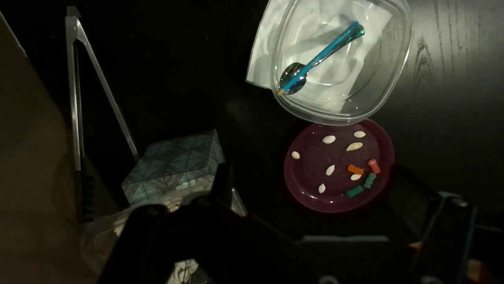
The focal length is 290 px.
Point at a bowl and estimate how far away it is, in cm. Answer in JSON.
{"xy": [343, 94], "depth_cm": 45.1}
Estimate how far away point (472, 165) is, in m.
0.514
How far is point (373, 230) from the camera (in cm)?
56.1
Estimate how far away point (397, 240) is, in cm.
57.3
